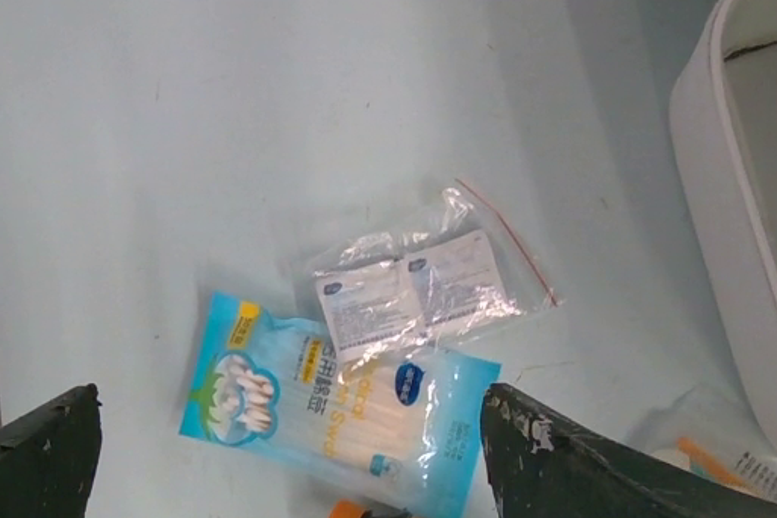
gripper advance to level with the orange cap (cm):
6
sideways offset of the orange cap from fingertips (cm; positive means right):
+3
